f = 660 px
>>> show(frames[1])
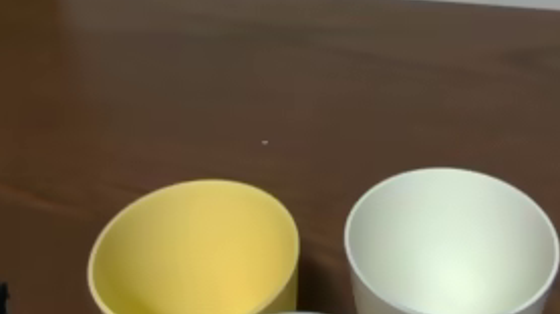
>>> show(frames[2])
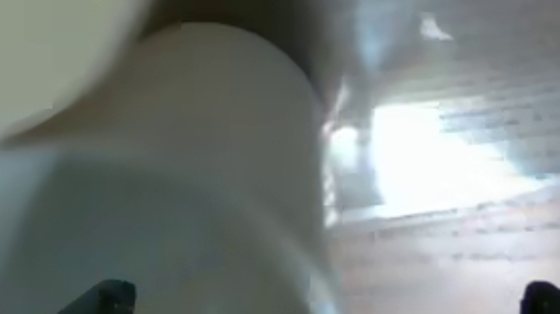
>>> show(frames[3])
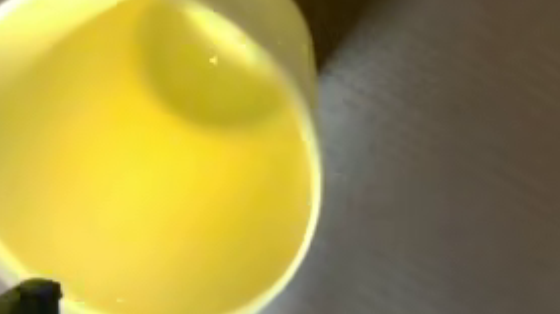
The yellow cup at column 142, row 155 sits 19cm from the camera.
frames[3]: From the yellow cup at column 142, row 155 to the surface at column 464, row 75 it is 10cm.
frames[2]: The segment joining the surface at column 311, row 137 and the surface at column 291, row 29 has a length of 3cm.
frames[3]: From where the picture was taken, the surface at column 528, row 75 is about 20cm away.
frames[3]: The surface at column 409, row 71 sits 20cm from the camera.
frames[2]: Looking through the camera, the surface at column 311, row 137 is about 17cm away.
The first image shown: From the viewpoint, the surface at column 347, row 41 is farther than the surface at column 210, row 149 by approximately 11cm.
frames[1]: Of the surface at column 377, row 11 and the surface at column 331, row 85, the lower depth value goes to the surface at column 331, row 85.
